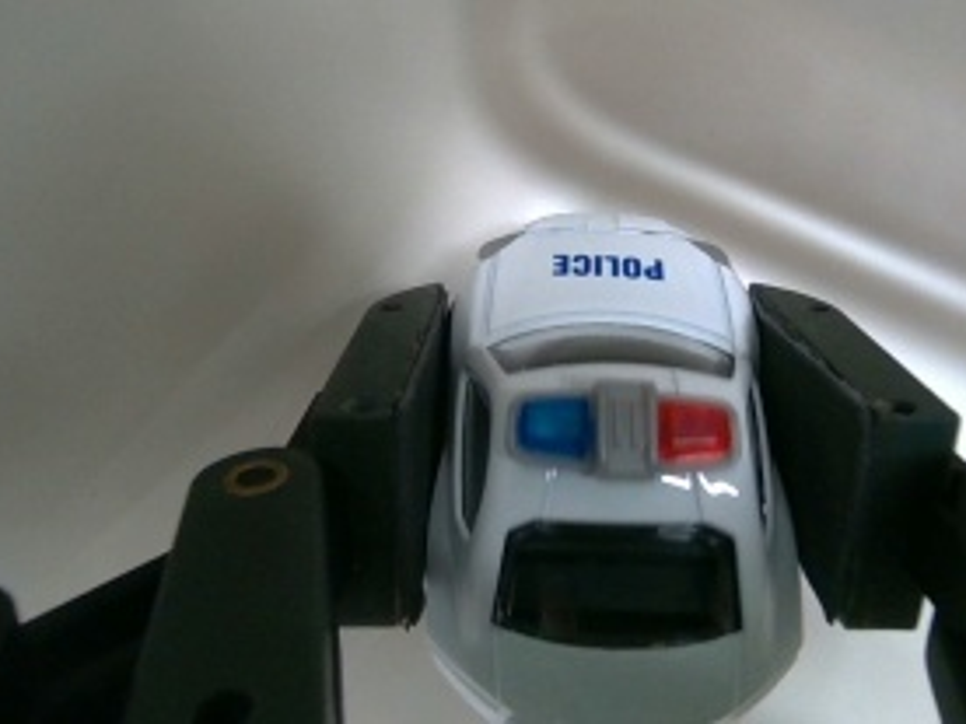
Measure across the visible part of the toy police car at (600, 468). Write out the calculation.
True span ≈ 3.5 cm
Edge pixels: (442, 468), (768, 468)
Apparent span = 768 − 442 = 326 px
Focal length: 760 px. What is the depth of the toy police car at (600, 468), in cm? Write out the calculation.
Distance from the camera = focal length × true span ÷ apparent span = 760 × 3.5 ÷ 326 = 8.2 cm
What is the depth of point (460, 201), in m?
0.13
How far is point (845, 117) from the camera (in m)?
0.12
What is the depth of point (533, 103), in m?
0.13
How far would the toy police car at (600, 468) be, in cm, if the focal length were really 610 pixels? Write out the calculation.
Distance from the camera = focal length × true span ÷ apparent span = 610 × 3.5 ÷ 326 = 6.5 cm
